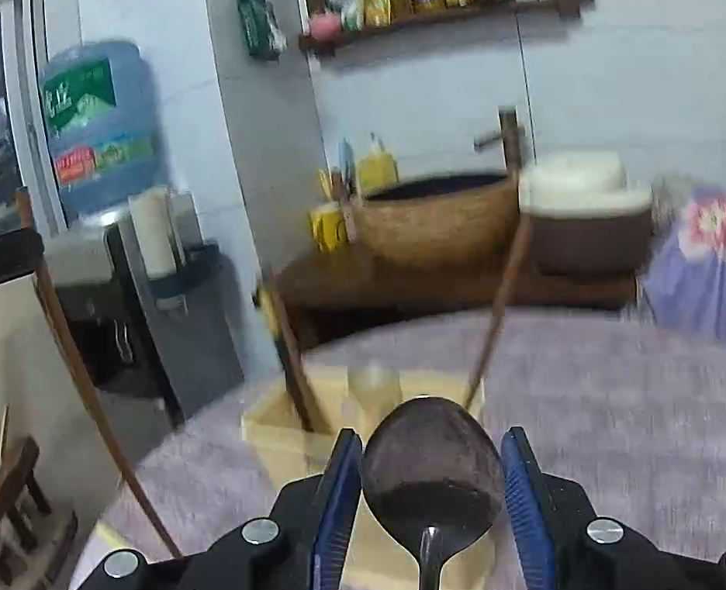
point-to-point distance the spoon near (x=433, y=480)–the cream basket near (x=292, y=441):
17.4 cm.
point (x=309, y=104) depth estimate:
128.7 cm.
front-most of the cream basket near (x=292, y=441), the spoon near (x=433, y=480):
The spoon.
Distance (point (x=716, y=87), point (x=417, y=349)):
100.9 cm.
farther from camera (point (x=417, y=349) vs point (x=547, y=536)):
Point (x=417, y=349).
